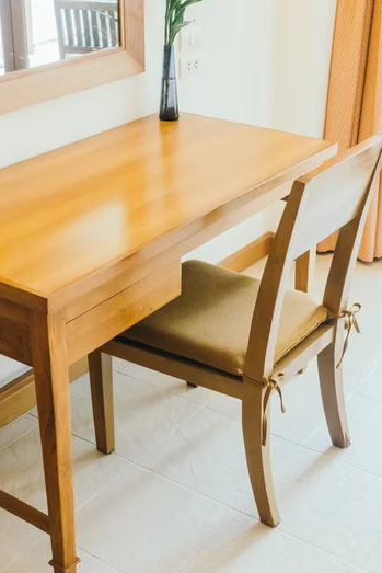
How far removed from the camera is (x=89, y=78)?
209cm

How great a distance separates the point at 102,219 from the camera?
65.2 inches

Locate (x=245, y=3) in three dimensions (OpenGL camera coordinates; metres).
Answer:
(0.17, 0.90, -2.66)

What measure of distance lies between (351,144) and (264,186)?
1262 mm

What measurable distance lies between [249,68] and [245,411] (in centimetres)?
142

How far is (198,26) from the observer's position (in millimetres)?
2488

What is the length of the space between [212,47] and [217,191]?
0.95 meters

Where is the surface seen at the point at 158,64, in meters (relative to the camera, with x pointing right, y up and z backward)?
(-0.09, 0.63, -2.37)

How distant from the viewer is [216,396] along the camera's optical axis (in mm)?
2362

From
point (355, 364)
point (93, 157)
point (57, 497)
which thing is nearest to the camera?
point (57, 497)

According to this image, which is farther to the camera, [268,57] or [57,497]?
[268,57]

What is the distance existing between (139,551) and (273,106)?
1.72 metres

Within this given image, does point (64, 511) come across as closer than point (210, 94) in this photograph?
Yes

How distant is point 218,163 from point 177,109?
0.39m

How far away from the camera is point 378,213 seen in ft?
10.1

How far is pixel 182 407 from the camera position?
2305mm

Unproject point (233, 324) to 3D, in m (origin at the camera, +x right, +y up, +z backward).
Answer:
(0.09, -0.08, -1.82)

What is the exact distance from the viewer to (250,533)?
188 centimetres

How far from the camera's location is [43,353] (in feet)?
4.74

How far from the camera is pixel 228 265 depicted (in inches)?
116

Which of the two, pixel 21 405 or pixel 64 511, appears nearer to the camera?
pixel 64 511

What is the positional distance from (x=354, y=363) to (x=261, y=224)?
814 millimetres

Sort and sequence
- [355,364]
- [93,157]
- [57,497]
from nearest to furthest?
[57,497]
[93,157]
[355,364]
